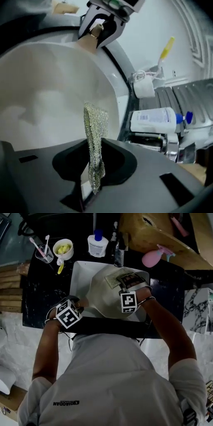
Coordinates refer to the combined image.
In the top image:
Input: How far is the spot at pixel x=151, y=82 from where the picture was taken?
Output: Roughly 23.7 centimeters.
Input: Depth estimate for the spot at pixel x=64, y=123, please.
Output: Roughly 14.2 centimeters.
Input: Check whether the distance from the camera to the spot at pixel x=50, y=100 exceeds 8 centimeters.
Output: Yes.
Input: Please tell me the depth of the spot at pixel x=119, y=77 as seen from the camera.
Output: Roughly 25.1 centimeters.
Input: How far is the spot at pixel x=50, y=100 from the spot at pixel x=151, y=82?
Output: Roughly 36.7 centimeters.
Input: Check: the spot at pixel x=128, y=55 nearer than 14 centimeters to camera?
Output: No.
